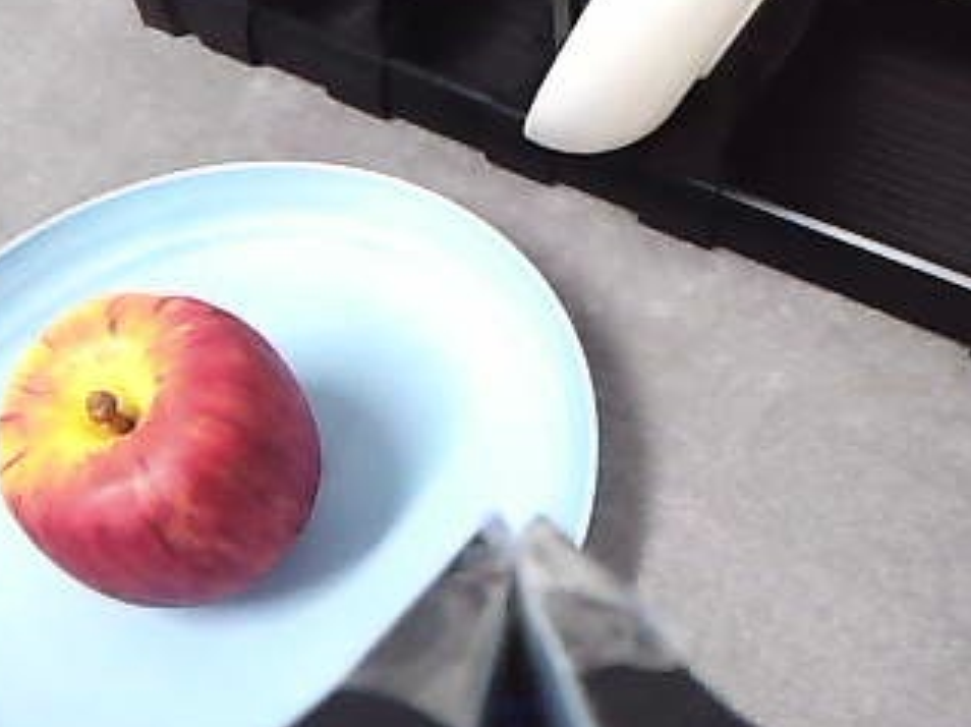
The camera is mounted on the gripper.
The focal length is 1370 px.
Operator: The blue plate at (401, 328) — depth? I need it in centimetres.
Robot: 38.3 centimetres.
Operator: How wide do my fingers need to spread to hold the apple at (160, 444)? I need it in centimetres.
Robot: 7.5 centimetres.
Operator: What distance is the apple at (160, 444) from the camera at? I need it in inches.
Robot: 11.6 inches.
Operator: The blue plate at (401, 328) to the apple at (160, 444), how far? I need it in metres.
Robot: 0.102 metres.
